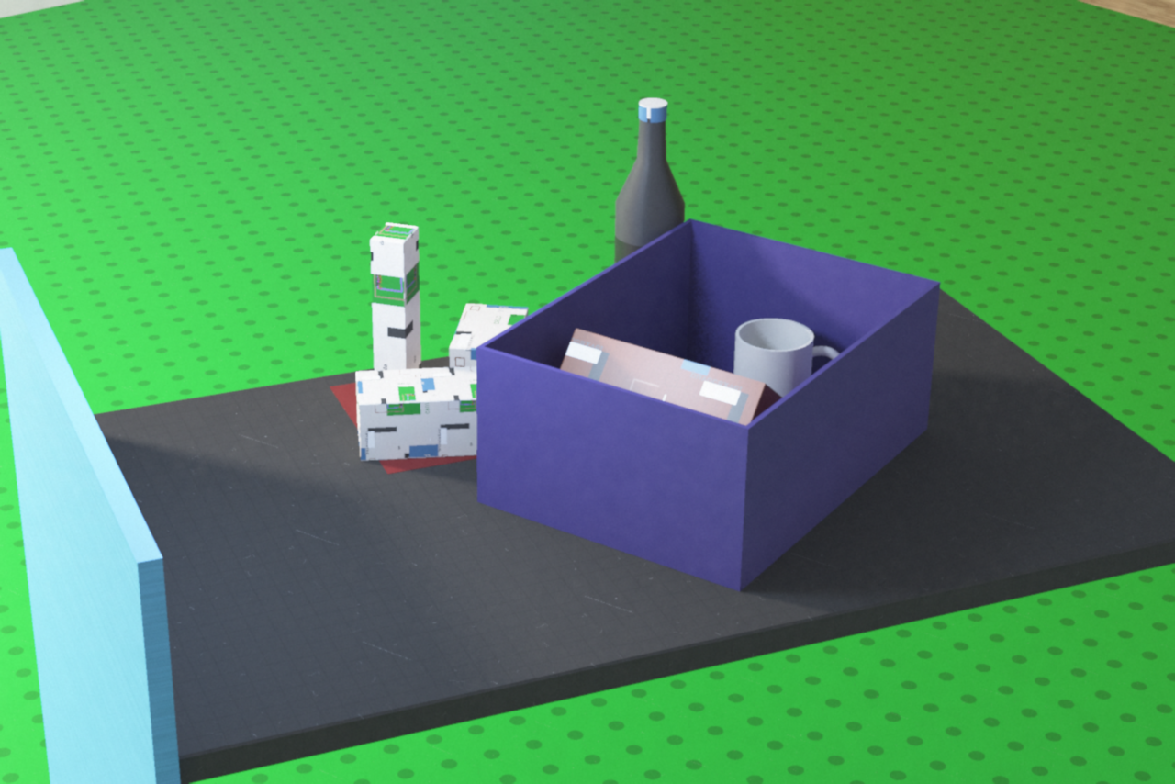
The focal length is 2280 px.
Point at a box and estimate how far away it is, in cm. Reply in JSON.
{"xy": [396, 297], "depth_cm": 236.7}
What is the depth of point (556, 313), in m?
2.290
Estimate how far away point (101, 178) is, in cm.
482.8
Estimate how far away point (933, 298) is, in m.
2.339
